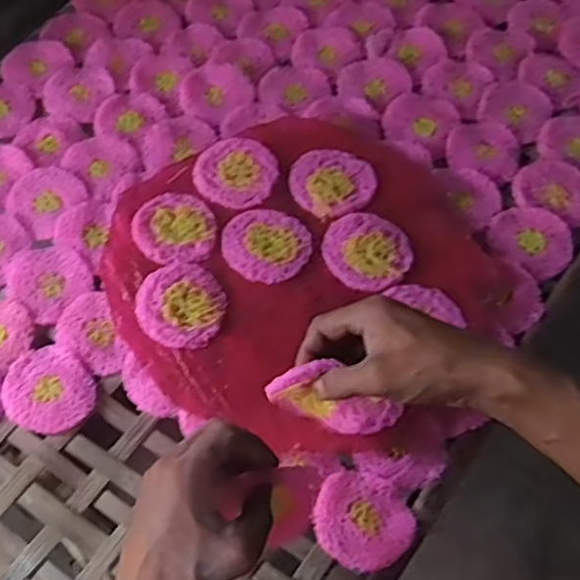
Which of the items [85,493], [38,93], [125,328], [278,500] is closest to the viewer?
[278,500]

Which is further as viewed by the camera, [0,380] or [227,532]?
[0,380]

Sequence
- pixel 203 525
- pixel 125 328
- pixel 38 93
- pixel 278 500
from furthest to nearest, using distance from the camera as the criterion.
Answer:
pixel 38 93, pixel 125 328, pixel 278 500, pixel 203 525

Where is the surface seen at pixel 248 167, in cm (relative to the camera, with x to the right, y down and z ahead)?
(-4.7, -11.6, 67.2)

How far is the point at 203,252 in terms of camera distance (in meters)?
0.62

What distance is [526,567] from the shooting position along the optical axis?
57.20 inches

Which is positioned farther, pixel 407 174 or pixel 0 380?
pixel 407 174

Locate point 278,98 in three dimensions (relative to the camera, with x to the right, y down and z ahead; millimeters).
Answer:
(-21, -197, 742)

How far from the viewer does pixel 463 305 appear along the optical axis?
657 mm

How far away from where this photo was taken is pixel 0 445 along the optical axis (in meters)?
0.50

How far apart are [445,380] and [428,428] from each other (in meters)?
0.15

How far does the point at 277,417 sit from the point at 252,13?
0.48 meters

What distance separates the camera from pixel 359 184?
0.69 m

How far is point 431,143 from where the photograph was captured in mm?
743

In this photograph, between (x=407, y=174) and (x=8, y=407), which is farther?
(x=407, y=174)

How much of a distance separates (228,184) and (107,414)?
25.9cm

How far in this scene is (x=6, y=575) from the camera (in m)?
0.44

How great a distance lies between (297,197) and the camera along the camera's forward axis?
67.1 cm

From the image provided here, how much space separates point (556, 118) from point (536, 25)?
126 mm

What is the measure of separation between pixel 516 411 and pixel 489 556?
116.1 centimetres

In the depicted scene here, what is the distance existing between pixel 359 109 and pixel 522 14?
0.24m

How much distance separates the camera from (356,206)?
673 mm

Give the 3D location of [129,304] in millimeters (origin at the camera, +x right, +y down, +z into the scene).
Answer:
(-144, 13, 573)
